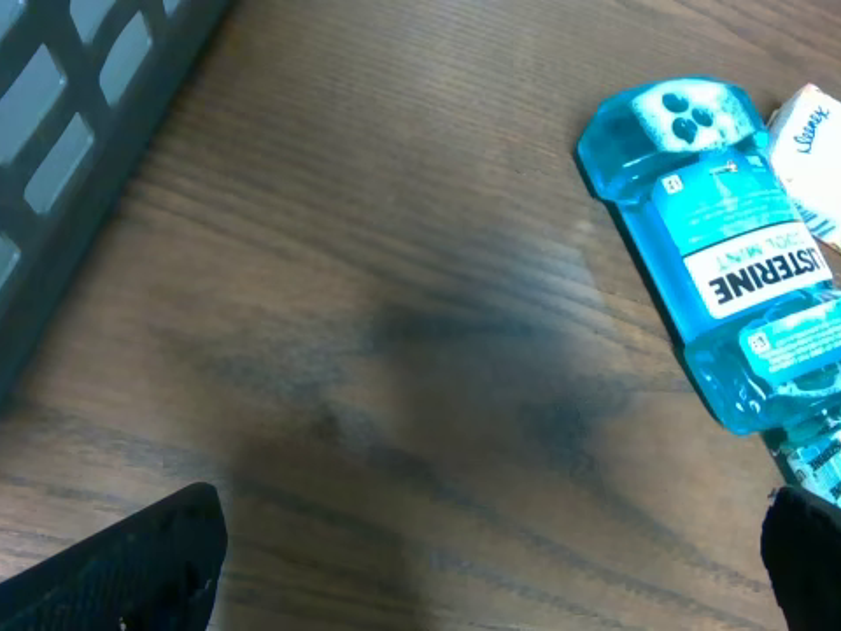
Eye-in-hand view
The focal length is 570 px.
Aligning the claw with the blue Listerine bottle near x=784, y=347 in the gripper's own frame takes 3.9 inches right and 0.8 inches down.
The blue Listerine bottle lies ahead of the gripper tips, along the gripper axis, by 3.7 inches.
